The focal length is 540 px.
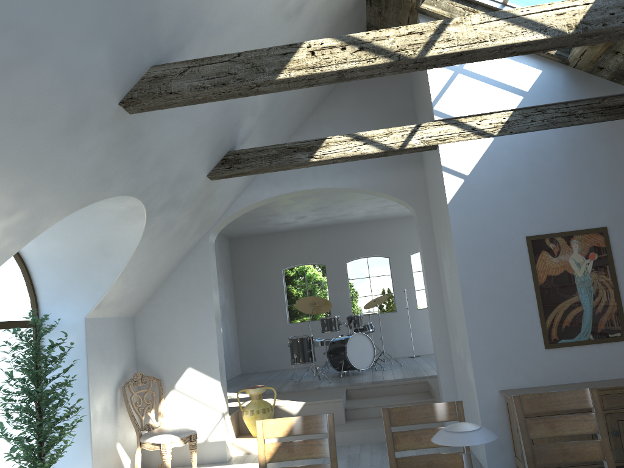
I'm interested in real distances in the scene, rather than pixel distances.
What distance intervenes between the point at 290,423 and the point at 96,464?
3.21 m

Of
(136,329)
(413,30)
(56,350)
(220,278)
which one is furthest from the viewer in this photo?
(220,278)

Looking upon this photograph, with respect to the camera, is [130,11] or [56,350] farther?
[56,350]

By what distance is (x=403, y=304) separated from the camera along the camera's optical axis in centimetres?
1144

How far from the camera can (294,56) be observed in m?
3.49

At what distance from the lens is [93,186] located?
4014 millimetres

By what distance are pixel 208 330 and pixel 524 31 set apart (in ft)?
15.7

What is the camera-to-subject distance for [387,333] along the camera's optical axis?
11388 millimetres

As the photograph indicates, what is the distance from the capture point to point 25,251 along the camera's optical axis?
538cm

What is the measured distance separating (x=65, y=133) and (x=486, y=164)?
3.72 meters

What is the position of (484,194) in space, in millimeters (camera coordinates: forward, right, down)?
(5193, 1660, -384)

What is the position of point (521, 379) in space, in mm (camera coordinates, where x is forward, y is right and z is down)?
(4930, 1915, 1326)

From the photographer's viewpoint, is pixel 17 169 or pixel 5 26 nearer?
pixel 5 26

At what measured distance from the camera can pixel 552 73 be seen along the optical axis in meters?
5.28

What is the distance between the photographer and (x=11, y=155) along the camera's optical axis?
10.2 feet

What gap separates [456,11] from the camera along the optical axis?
5360 millimetres

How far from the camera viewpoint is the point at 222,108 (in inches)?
189

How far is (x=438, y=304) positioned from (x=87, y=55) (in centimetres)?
466

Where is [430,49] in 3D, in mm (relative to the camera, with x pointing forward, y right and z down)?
(3402, 746, -1164)

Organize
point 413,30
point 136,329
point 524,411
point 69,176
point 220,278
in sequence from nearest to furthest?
1. point 524,411
2. point 413,30
3. point 69,176
4. point 136,329
5. point 220,278

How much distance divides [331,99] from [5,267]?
4.12 metres

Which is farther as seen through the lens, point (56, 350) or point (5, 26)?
point (56, 350)

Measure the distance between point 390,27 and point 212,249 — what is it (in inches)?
134
